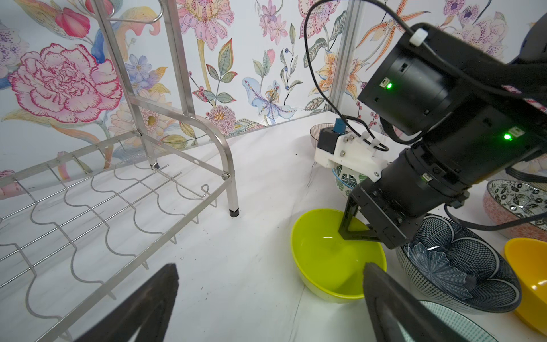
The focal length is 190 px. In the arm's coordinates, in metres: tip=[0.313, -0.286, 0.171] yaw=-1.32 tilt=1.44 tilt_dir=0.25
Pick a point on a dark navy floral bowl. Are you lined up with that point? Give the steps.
Dark navy floral bowl: at (454, 267)
Going straight down, the gripper lands: below the image
Error right in the image ≈ 0.250 m
Error up in the image ≈ 0.088 m
Image right, in the arm's axes = (cos(yaw), sin(yaw)) = (cos(-1.32), sin(-1.32)) = (0.248, -0.969)
Image up, in the arm's axes = (-sin(yaw), cos(yaw)) = (0.969, 0.248)
Move = error right × image right + error up × image up = 0.250 × (0.248, -0.969) + 0.088 × (0.969, 0.248) = (0.147, -0.220) m
Target = tip + move = (0.313, -0.286) + (0.147, -0.220) = (0.460, -0.506) m
Distance to move = √(0.147² + (-0.220)²) = 0.265 m
Lined up (within 0.02 m)? 0.265 ≥ 0.02, so no
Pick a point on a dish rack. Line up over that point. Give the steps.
Dish rack: at (94, 229)
Going straight down, the gripper lands: below the image
Error right in the image ≈ -0.271 m
Error up in the image ≈ 0.153 m
Image right, in the arm's axes = (cos(yaw), sin(yaw)) = (cos(-1.32), sin(-1.32)) = (0.248, -0.969)
Image up, in the arm's axes = (-sin(yaw), cos(yaw)) = (0.969, 0.248)
Move = error right × image right + error up × image up = -0.271 × (0.248, -0.969) + 0.153 × (0.969, 0.248) = (0.081, 0.301) m
Target = tip + move = (0.313, -0.286) + (0.081, 0.301) = (0.394, 0.015) m
Distance to move = √(0.081² + 0.301²) = 0.312 m
Already lined up (within 0.02 m)? 0.312 ≥ 0.02, so no
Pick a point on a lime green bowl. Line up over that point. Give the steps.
Lime green bowl: at (331, 259)
Going straight down, the gripper lands: below the image
Error right in the image ≈ 0.092 m
Error up in the image ≈ 0.104 m
Image right, in the arm's axes = (cos(yaw), sin(yaw)) = (cos(-1.32), sin(-1.32)) = (0.248, -0.969)
Image up, in the arm's axes = (-sin(yaw), cos(yaw)) = (0.969, 0.248)
Move = error right × image right + error up × image up = 0.092 × (0.248, -0.969) + 0.104 × (0.969, 0.248) = (0.124, -0.063) m
Target = tip + move = (0.313, -0.286) + (0.124, -0.063) = (0.437, -0.349) m
Distance to move = √(0.124² + (-0.063)²) = 0.139 m
Already lined up (within 0.02 m)? 0.139 ≥ 0.02, so no
